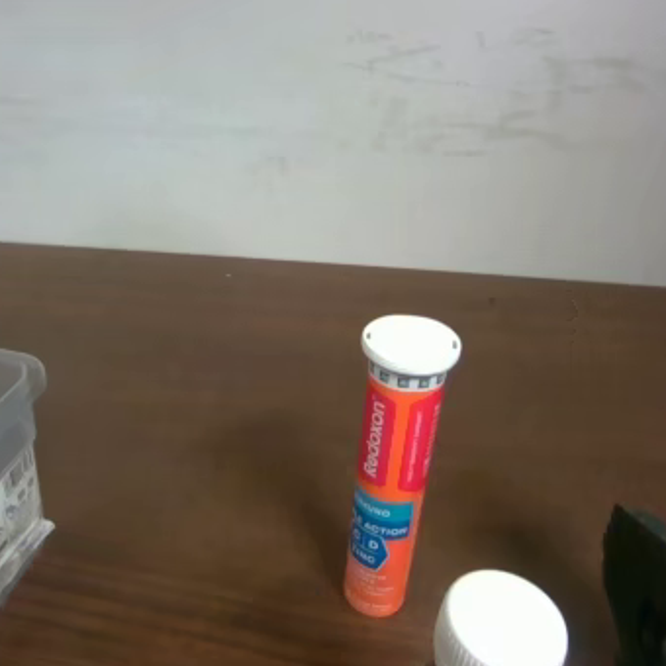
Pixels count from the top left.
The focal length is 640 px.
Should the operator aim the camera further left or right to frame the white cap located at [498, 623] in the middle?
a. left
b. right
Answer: b
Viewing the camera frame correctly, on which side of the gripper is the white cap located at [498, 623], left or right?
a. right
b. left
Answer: a
